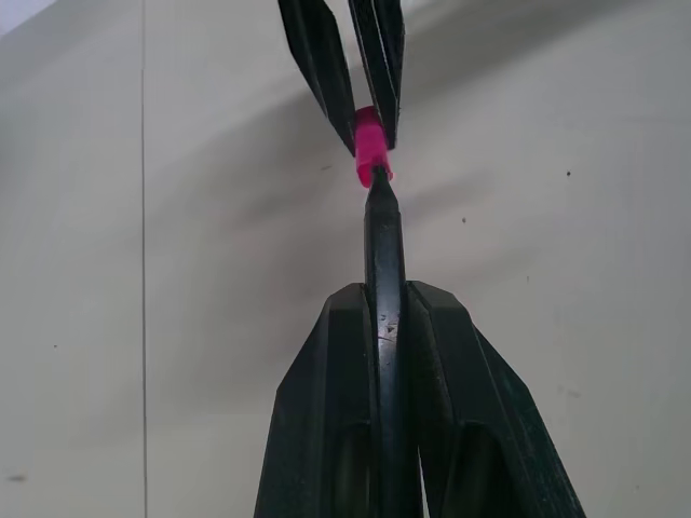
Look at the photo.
From the viewpoint of this photo, the spot at pixel (514, 64) is 8.8 inches away.
Depth-wise, of the spot at pixel (428, 481) and the spot at pixel (533, 248), the nearer is the spot at pixel (428, 481).
The depth gap between the spot at pixel (470, 372) and the farther spot at pixel (557, 57) is 6.0 inches.
Relative to the camera, the spot at pixel (560, 40) sits at a depth of 8.6 inches.
The direct distance between the spot at pixel (514, 64) and the spot at pixel (428, 481) works out to 8.8 inches.
Looking through the camera, the spot at pixel (245, 137) is about 11.2 inches away.
Taking depth into account, the spot at pixel (533, 248) and the spot at pixel (245, 137) are 7.7 inches apart.
